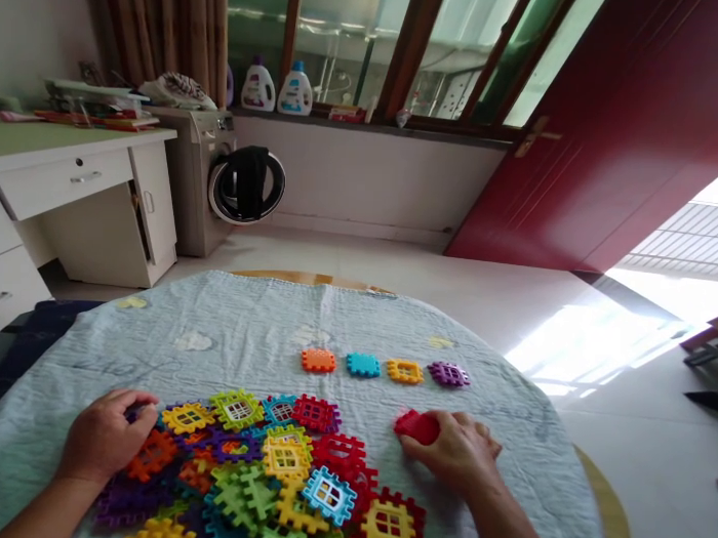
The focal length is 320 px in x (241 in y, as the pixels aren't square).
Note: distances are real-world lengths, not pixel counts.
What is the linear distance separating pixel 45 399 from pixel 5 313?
1.319 ft

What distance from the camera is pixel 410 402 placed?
489mm

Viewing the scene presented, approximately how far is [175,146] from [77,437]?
1377 mm

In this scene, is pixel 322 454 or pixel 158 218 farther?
pixel 158 218

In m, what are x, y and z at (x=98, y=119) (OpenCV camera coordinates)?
(-0.789, -0.607, 0.884)

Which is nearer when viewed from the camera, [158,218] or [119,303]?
[119,303]

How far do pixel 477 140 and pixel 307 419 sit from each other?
2.20 metres

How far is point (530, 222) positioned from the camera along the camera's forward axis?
95.29 inches

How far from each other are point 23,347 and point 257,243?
5.157ft

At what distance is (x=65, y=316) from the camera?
47.5 cm

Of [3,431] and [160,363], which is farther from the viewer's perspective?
[160,363]

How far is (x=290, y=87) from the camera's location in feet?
5.82

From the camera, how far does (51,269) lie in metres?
1.15

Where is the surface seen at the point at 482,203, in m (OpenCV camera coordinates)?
(0.726, -0.525, 2.243)

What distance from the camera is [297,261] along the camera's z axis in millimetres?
1779

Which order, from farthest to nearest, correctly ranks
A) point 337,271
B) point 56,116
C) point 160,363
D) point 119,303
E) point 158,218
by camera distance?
1. point 337,271
2. point 158,218
3. point 56,116
4. point 119,303
5. point 160,363

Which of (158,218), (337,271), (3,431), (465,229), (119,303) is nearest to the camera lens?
(3,431)

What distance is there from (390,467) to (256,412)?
0.19 meters

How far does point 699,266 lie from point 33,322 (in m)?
5.05

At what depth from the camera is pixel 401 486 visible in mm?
360

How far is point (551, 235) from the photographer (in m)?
2.58

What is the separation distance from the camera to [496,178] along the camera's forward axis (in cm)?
209.5

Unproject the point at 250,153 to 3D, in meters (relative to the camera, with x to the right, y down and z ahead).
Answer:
(-0.508, -0.708, 1.468)
